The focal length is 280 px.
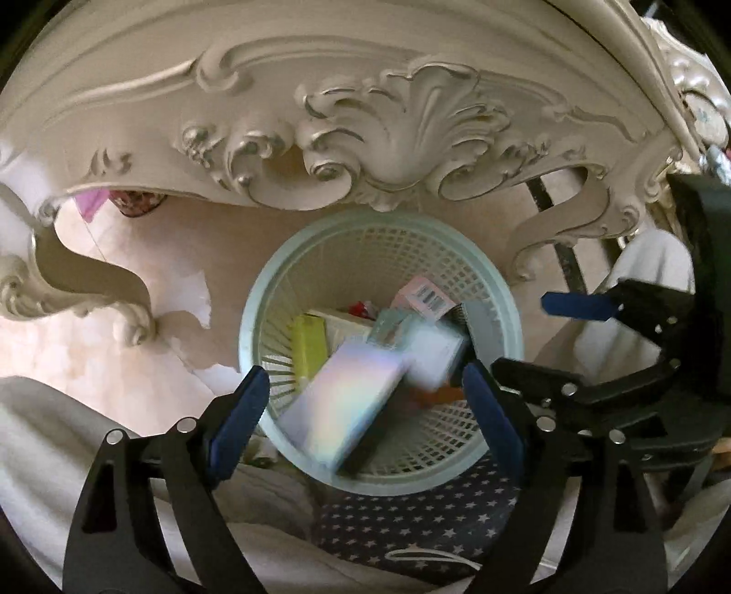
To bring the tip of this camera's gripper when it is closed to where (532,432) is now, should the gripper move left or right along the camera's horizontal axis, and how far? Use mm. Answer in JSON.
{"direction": "right", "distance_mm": 49}

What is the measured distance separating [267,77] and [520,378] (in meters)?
0.177

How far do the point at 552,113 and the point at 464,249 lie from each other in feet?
0.521

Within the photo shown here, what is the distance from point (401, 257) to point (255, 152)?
0.206 m

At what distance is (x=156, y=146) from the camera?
0.103 metres

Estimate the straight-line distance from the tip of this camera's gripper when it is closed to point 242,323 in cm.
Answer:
11.6

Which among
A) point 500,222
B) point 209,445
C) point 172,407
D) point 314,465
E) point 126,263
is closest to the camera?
point 209,445

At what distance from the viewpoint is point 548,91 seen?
101 mm

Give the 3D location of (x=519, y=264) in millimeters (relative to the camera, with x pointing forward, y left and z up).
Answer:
(476, -294, 63)

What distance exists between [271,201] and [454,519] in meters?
0.278

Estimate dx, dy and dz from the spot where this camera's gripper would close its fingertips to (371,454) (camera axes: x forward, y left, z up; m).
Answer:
(0.097, -0.006, -0.108)

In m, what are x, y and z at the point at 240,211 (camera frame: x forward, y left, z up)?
(0.485, 0.240, 0.165)

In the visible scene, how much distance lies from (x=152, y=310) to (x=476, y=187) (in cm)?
52.8

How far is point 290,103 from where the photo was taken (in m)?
0.104

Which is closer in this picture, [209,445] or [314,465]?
[209,445]

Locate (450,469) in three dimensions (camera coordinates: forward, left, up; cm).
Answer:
(19.4, -7.1, -14.2)

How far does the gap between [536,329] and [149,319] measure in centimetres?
72.8

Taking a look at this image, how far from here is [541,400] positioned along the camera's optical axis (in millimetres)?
97

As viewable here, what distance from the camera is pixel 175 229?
454 mm

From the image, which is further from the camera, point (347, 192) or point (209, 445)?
point (347, 192)

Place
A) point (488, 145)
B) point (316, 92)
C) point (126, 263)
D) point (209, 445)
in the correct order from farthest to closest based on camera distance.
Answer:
point (126, 263), point (488, 145), point (316, 92), point (209, 445)

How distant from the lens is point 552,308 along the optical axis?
0.166m

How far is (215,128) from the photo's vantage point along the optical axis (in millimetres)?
107

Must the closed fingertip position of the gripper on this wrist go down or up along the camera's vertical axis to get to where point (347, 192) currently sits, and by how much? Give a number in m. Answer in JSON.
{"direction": "up", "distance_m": 0.102}

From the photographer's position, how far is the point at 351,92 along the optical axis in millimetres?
103

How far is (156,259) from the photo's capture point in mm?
430

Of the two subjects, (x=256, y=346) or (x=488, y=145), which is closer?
(x=488, y=145)
